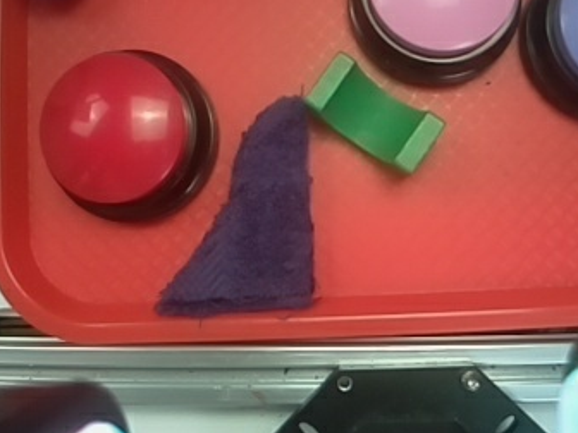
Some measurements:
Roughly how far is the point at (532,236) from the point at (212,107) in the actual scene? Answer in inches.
7 in
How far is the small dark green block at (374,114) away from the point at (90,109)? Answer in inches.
5 in
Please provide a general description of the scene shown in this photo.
The photo looks down on a tray holding several large round push buttons, a folded piece of dark cloth and an arch-shaped block. Below the tray there is a metallic rail, and parts of what appears to be a gripper are visible along the bottom edge.
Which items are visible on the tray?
Round push buttons, a dark purple cloth and a green arched block.
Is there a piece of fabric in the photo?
Yes, there is.
